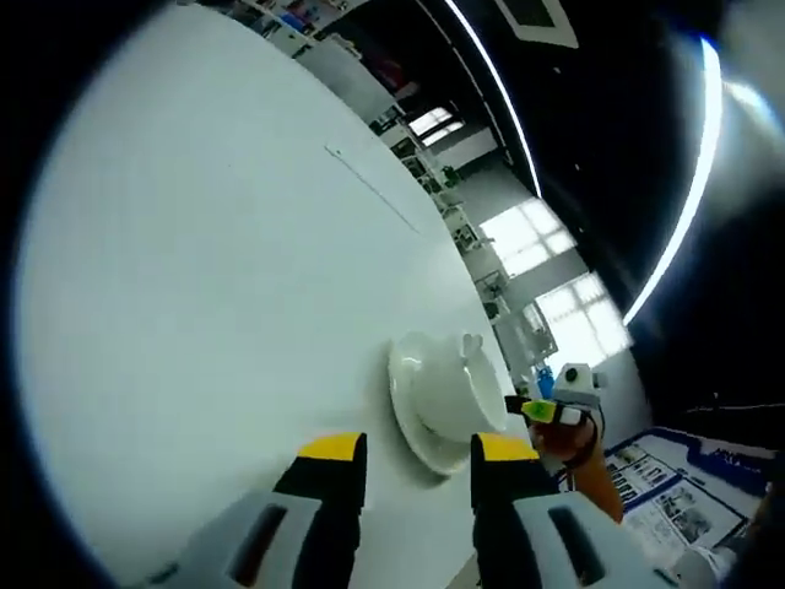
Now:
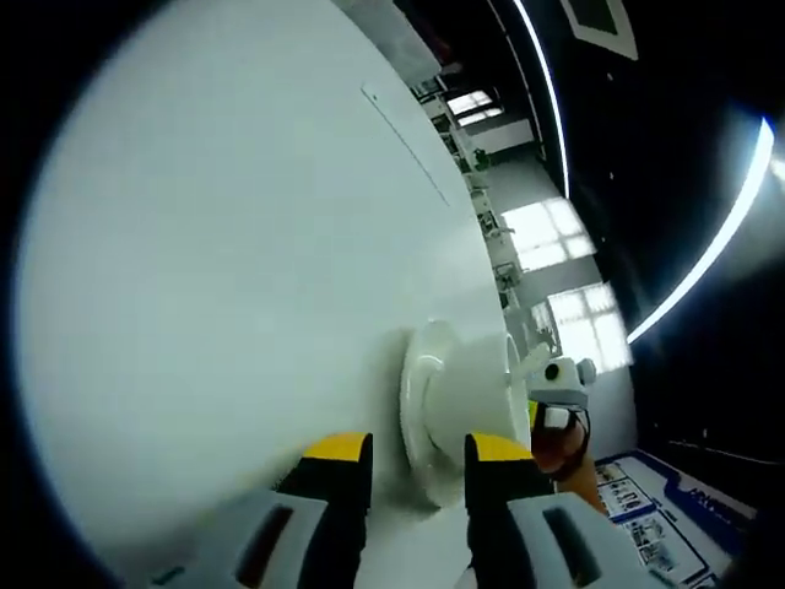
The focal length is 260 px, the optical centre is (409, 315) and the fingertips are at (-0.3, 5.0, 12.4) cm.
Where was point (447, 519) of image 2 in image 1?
[452, 495]
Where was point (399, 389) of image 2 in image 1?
[390, 390]
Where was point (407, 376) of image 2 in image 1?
[394, 378]
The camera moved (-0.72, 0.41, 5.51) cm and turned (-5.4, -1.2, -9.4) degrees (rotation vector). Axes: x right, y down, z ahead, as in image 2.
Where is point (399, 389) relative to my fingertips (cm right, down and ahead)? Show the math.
Same point in image 1: (390, 390)
Lens distortion: too large to triangulate
Depth ≈ 16.8 cm
Right of the camera ≈ -0.7 cm
Down from the camera ≈ 5.0 cm
From the fingertips = (right, down, depth) - fingertips = (-0.7, 5.0, 16.8) - (-0.3, 5.0, 12.4) = (-0.4, 0.0, 4.4) cm
Would the fingertips close on that exact spot? no
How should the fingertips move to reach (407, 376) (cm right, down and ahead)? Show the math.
Same point in image 1: (394, 378)
Lens distortion: too large to triangulate
Depth ≈ 15.8 cm
Right of the camera = (x - centre x) × depth / focal length = (407 - 409) × 15.8 / 260 = -0.1 cm
Down from the camera = (y - centre y) × depth / focal length = (376 - 315) × 15.8 / 260 = 3.7 cm
From the fingertips = (right, down, depth) - fingertips = (-0.1, 3.7, 15.8) - (-0.3, 5.0, 12.4) = (0.2, -1.3, 3.4) cm
Would the fingertips close on that exact spot? no
